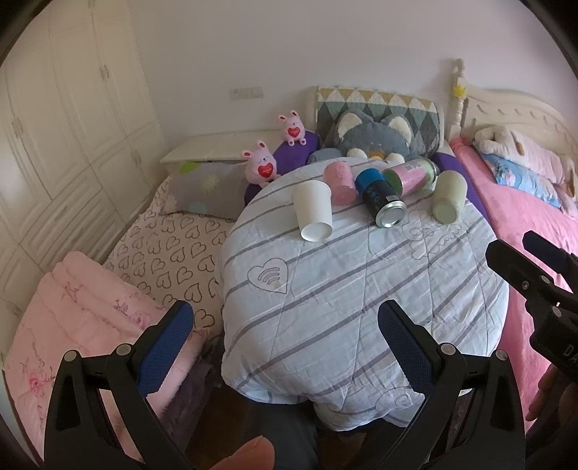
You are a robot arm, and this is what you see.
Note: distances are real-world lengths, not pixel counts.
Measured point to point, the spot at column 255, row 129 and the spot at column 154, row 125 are 99 cm apart.
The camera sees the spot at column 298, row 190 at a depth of 38 cm.
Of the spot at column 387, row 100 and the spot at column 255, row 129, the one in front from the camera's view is the spot at column 387, row 100.
